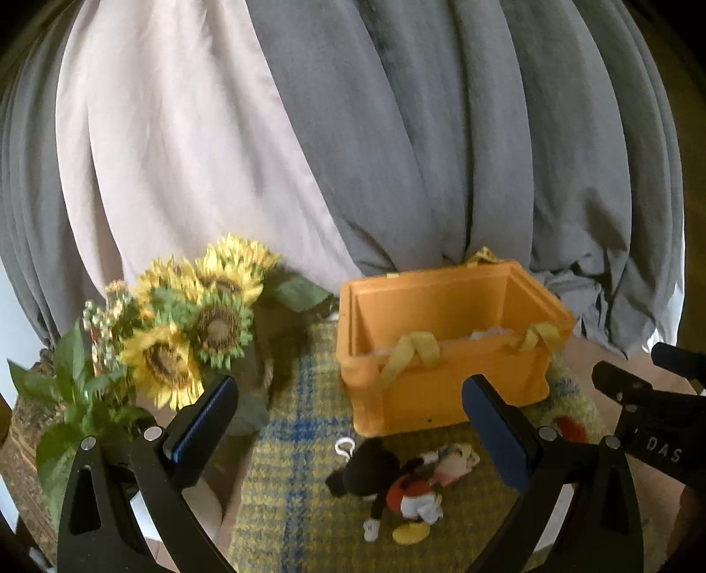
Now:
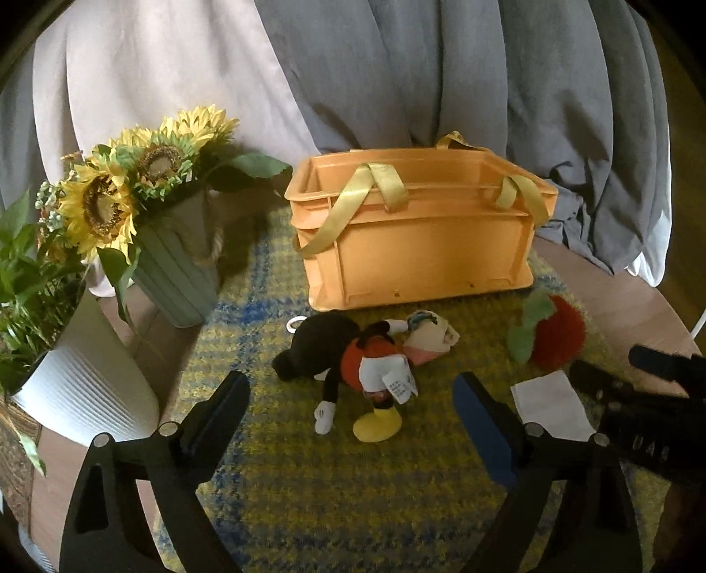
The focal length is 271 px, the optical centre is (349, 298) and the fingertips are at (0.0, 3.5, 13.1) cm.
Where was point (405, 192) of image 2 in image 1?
[440, 358]
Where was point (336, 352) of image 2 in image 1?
[382, 486]
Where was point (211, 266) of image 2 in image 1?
[263, 391]
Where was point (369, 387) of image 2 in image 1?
[408, 514]
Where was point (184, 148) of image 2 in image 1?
[239, 311]
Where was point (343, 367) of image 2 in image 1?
[388, 499]
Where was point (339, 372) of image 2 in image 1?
[384, 501]
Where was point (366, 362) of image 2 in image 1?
[406, 499]
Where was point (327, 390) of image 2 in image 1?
[374, 512]
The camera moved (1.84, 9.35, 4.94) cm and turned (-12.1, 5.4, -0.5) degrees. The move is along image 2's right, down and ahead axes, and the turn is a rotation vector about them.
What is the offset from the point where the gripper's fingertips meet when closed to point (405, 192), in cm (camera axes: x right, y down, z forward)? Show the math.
In image 1: (440, 358)
Lens distortion: too large to triangulate
Estimated depth ≈ 21.3 cm
Right of the camera ≈ 4.7 cm
Down from the camera ≈ -9.0 cm
Offset = (right, down, depth) − fingertips = (4.7, -9.0, 21.3) − (0.0, 3.5, 13.1) = (4.7, -12.5, 8.2) cm
Between the fingers? no
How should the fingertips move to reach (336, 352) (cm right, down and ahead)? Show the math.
In image 1: (382, 486)
Lens distortion: too large to triangulate
Estimated depth ≈ 20.5 cm
Right of the camera = (x − centre x) × depth ÷ focal length = (336 − 349) × 20.5 ÷ 271 = -1.0 cm
Down from the camera = (y − centre y) × depth ÷ focal length = (352 − 298) × 20.5 ÷ 271 = 4.1 cm
Offset = (right, down, depth) − fingertips = (-1.0, 4.1, 20.5) − (0.0, 3.5, 13.1) = (-1.0, 0.6, 7.4) cm
Between the fingers? no
